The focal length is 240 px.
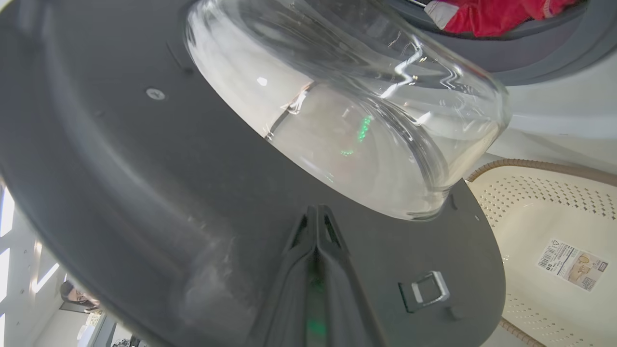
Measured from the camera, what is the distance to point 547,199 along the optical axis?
1.146 feet

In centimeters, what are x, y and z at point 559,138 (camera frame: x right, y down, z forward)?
(36.0, -7.8, 32.2)

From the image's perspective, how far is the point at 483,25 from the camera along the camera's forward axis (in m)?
0.27

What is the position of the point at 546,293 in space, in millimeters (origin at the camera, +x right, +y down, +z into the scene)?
(404, 171, 381)

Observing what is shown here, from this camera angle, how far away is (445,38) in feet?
0.98

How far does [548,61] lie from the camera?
231mm

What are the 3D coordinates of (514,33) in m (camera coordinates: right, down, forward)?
(0.236, -0.183, 0.257)

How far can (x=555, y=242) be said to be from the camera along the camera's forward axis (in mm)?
374

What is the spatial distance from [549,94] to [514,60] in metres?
0.06

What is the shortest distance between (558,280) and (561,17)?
41.1cm

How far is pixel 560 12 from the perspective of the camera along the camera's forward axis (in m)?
0.22

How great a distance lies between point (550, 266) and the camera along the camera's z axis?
1.267 feet

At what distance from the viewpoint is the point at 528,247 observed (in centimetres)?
37.1

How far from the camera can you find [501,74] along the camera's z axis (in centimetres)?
27.3

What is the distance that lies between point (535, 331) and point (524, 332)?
0.02 m
